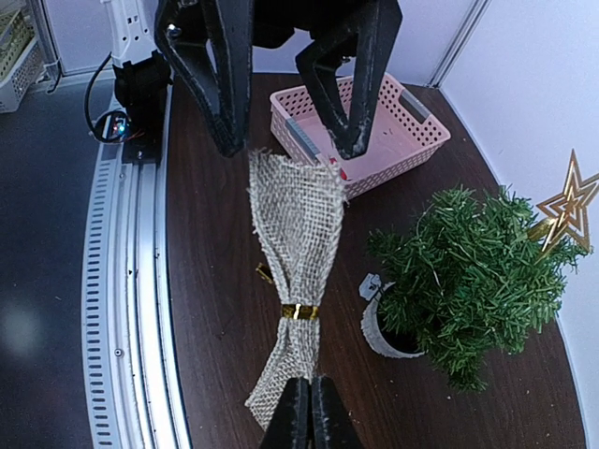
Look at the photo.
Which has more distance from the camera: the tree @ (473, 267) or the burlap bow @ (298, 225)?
Looks like the tree.
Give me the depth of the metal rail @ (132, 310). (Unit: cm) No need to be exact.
Somewhere near 36 centimetres.
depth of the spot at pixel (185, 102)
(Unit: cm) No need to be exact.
Approximately 56 centimetres.
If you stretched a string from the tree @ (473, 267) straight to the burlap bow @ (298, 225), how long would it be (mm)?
About 190 millimetres, straight-line.
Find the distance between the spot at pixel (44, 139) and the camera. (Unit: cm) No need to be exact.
It's roughly 45 centimetres from the lens.
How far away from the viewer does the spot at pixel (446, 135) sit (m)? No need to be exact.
Around 0.55 metres.
